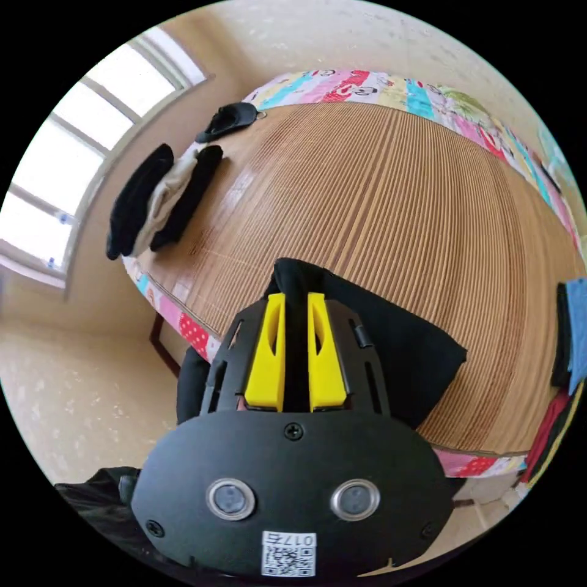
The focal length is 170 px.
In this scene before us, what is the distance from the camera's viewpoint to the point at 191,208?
0.319m
